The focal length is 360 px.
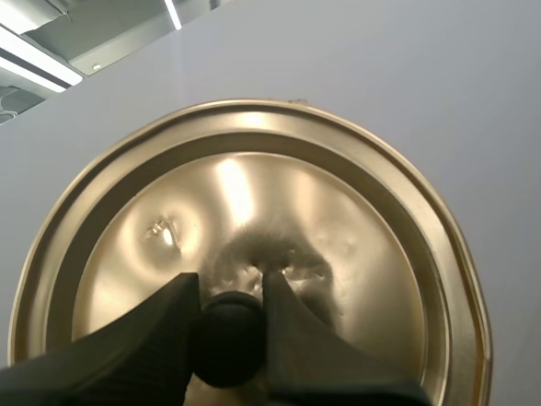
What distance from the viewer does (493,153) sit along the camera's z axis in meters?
0.398

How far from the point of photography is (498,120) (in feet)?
1.293

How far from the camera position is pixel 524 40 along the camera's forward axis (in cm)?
38.7

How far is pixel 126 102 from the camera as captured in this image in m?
0.363

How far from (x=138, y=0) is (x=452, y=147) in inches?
127.75

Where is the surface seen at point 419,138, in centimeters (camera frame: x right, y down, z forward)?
(16.2, -7.0, 38.8)

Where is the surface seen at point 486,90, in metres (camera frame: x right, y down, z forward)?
(0.238, -0.124, 0.389)

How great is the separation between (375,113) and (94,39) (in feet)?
11.102

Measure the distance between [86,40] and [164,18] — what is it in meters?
0.699

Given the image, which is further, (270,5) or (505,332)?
(505,332)

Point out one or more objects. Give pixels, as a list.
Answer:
- lid [337,209]

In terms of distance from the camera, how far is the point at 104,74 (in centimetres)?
35.9

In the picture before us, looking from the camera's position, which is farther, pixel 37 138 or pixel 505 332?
pixel 505 332

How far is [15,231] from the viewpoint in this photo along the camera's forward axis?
36.6cm

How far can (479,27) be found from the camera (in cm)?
38.2

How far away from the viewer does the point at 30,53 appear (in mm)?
2416
